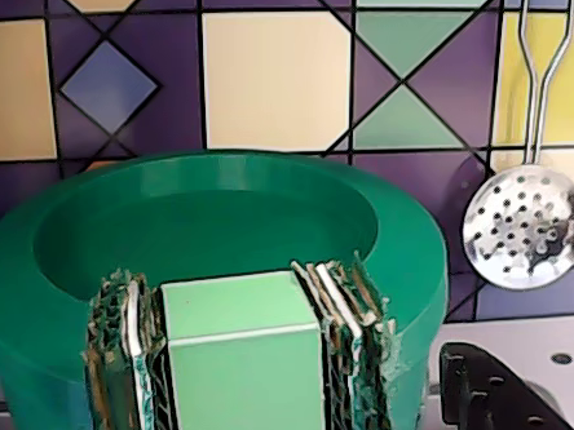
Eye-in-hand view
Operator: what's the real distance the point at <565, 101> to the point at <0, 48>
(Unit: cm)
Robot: roughly 20.2 cm
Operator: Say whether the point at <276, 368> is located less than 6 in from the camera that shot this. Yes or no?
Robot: yes
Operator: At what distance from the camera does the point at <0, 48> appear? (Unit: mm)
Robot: roughly 283 mm
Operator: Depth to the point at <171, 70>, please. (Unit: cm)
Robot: roughly 28.9 cm
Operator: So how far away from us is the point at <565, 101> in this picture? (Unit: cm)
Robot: roughly 30.9 cm
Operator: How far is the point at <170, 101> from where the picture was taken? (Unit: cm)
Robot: roughly 29.4 cm
